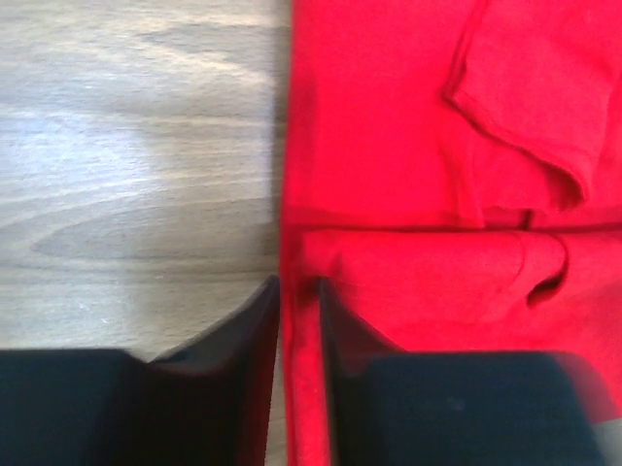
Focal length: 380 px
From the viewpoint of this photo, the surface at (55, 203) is 5.6 inches away.
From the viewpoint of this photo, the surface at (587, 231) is 7.8 inches away.
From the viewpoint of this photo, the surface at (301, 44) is 5.7 inches away.
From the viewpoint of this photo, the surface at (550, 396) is 1.2 inches away.
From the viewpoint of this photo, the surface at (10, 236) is 5.5 inches away.
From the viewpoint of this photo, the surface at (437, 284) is 6.5 inches away.
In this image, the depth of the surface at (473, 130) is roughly 6.6 inches.
